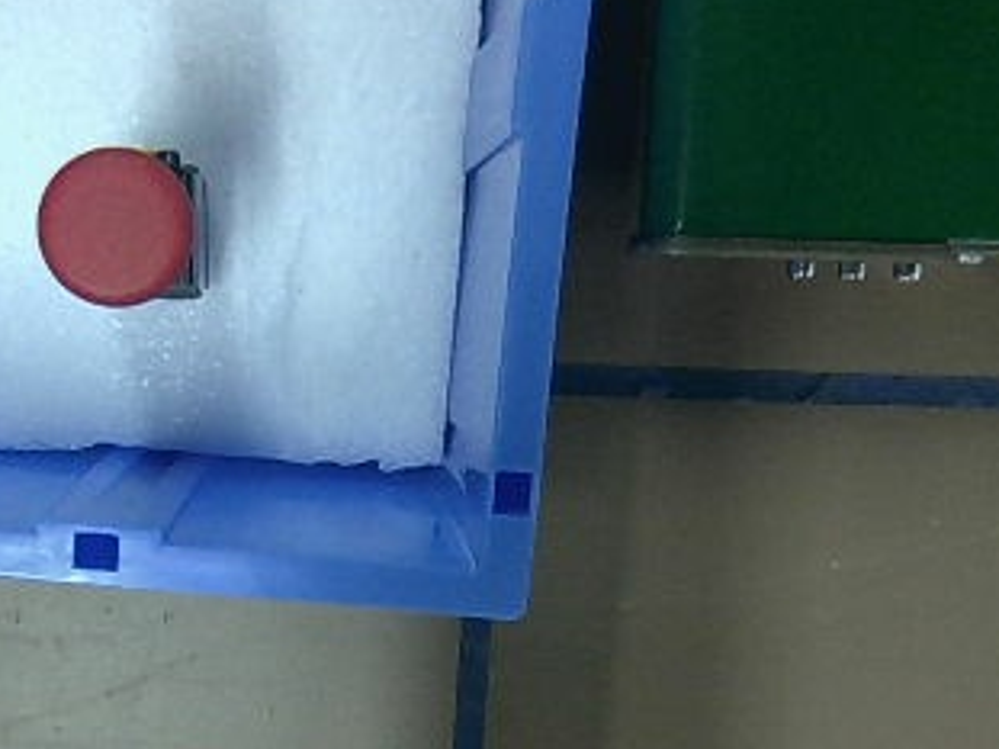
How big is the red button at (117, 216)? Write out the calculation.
Physical span ≈ 3.7 cm
Edges: (117, 149), (117, 306)
Span in the image = 306 − 149 = 157 px
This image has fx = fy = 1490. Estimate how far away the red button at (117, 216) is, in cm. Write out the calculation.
Depth = focal length × physical span / span in the image = 1490 × 3.7 / 157 = 35.1 cm
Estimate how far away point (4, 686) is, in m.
0.495
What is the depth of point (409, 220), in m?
0.431
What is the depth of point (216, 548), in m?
0.348
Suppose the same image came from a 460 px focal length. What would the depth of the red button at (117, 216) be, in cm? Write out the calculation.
Depth = focal length × physical span / span in the image = 460 × 3.7 / 157 = 10.8 cm
